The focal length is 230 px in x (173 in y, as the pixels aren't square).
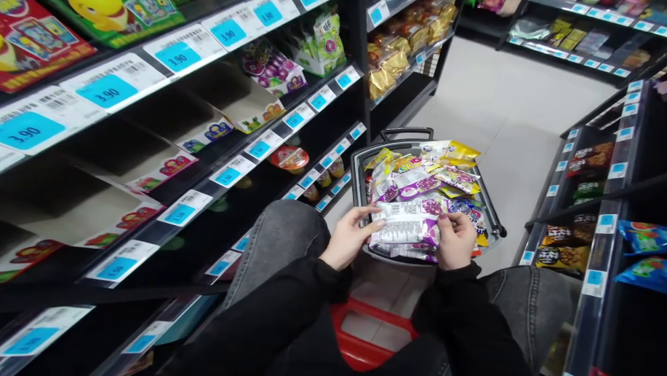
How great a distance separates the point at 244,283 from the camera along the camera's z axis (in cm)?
35.9

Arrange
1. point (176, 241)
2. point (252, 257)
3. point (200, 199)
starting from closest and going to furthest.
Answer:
point (252, 257) → point (200, 199) → point (176, 241)

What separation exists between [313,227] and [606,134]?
5.133 ft

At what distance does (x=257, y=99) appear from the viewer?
1.937ft

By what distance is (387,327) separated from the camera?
2.493 ft

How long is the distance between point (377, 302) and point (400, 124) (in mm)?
1038

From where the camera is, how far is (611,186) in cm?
52.3

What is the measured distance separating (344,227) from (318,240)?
10.3cm

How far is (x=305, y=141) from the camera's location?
0.785m

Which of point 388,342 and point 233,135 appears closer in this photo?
point 233,135

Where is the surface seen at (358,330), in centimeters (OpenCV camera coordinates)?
(8.0, 64.5, 74.9)

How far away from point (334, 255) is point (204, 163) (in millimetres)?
337

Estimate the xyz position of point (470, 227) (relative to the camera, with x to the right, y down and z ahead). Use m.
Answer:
(0.196, 0.074, 0.298)

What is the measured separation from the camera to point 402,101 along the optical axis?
4.559 feet

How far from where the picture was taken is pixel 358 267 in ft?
2.970

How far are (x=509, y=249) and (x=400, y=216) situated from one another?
0.877m

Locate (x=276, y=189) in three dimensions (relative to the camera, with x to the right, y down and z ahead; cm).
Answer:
(-15.4, 1.1, 73.9)

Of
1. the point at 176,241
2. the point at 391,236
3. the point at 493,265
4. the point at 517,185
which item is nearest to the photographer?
the point at 391,236

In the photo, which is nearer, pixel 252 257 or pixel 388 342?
pixel 252 257

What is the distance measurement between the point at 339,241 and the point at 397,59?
750 millimetres

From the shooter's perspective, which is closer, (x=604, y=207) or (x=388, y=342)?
(x=604, y=207)

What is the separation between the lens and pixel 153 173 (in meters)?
0.469

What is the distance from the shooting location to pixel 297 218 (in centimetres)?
42.9
